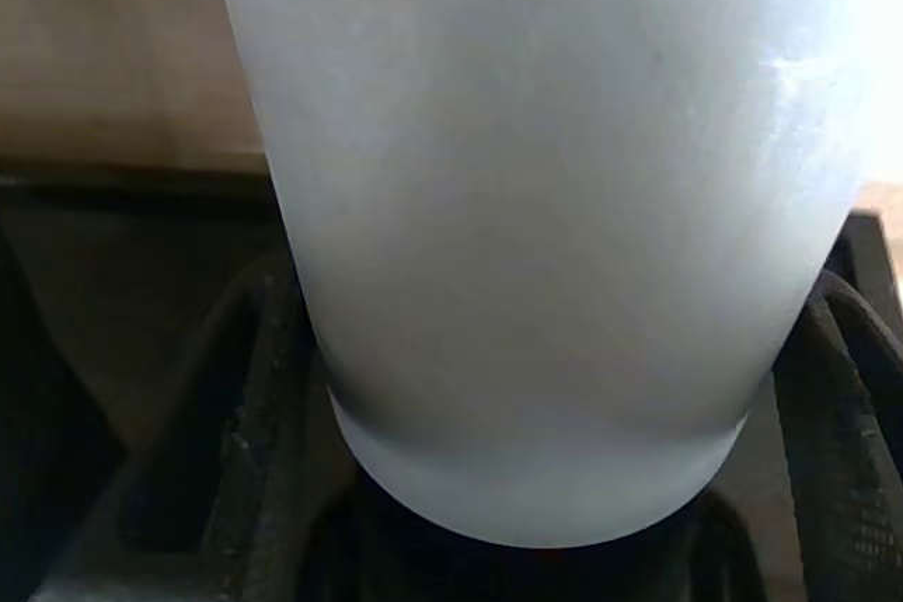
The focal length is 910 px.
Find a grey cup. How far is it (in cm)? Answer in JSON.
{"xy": [539, 160], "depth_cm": 5.1}
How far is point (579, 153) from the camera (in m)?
0.051
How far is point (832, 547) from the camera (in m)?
0.072
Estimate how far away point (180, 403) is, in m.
0.071
